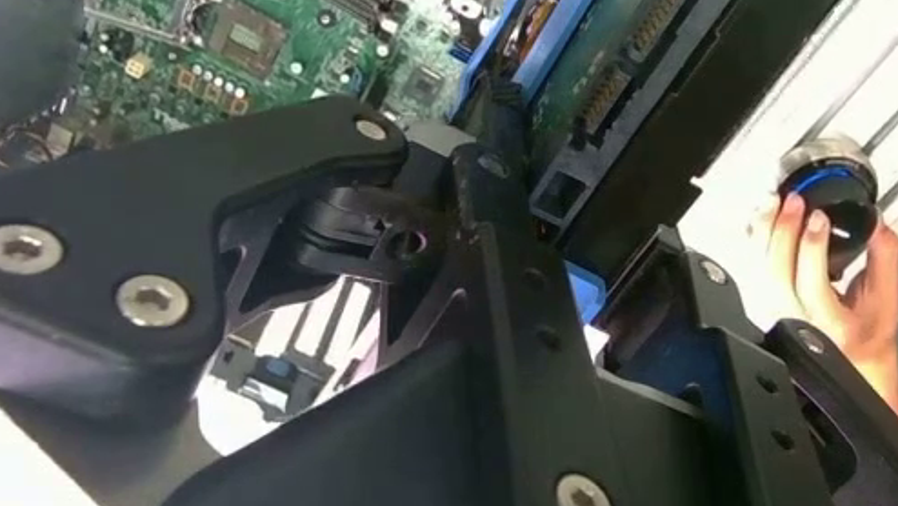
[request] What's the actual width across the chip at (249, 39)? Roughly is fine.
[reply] 4 cm
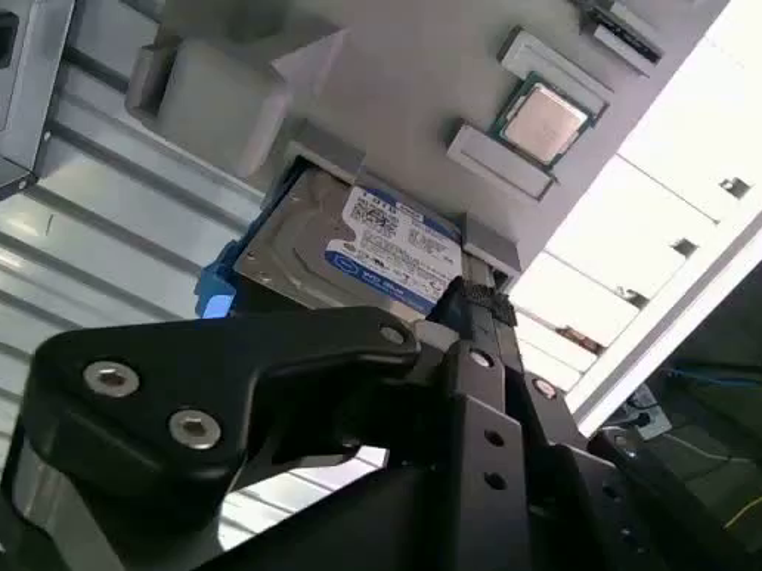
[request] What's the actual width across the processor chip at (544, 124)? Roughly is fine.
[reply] 3 cm
